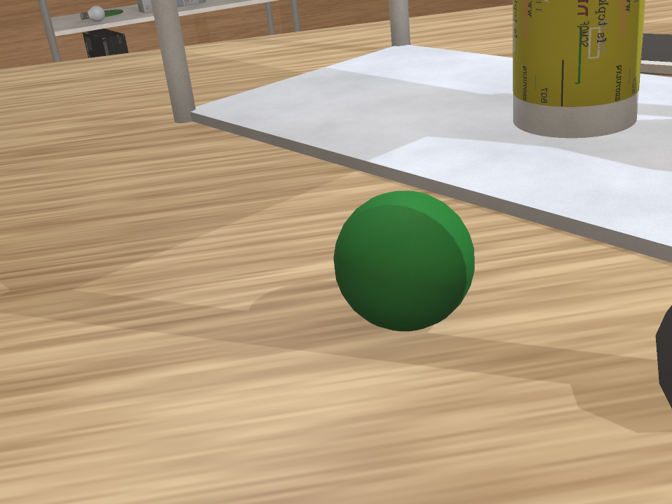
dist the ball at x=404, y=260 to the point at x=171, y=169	217mm
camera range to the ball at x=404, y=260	221mm
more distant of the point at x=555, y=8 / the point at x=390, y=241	the point at x=555, y=8
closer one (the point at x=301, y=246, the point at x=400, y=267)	the point at x=400, y=267
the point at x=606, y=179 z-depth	322mm
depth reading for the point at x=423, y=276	222mm
